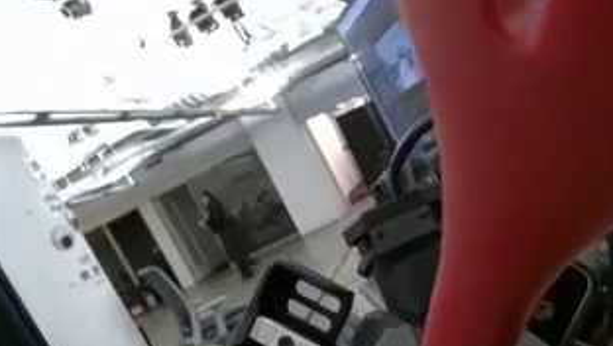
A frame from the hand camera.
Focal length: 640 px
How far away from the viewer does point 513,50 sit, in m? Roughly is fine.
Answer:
Approximately 0.07 meters.
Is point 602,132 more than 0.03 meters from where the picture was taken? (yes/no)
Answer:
Yes
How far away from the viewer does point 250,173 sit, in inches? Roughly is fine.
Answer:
It's 212 inches away.
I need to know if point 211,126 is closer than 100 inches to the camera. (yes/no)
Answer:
No
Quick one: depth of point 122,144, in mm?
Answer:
5199 millimeters from the camera.
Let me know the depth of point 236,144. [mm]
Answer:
Depth: 5402 millimeters.
